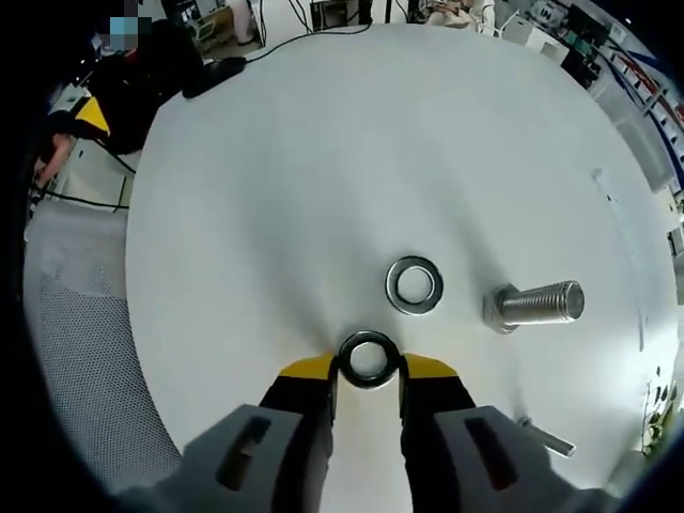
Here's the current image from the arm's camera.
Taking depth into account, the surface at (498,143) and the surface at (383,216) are 6.0 inches apart.
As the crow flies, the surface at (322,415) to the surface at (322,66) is 13.0 inches.
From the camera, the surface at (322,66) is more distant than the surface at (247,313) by 2.8 inches.
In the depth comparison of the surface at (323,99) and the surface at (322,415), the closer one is the surface at (322,415).
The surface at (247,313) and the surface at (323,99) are 8.1 inches apart.
